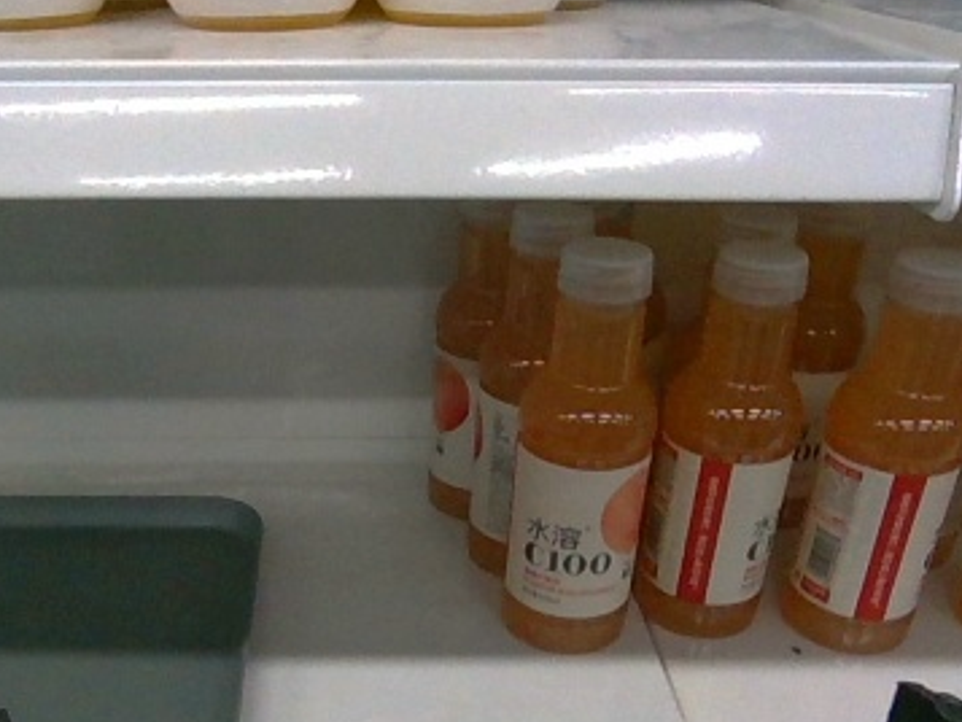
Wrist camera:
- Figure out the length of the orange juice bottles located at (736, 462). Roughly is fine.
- Maybe 8 inches.
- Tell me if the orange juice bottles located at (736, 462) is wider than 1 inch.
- yes
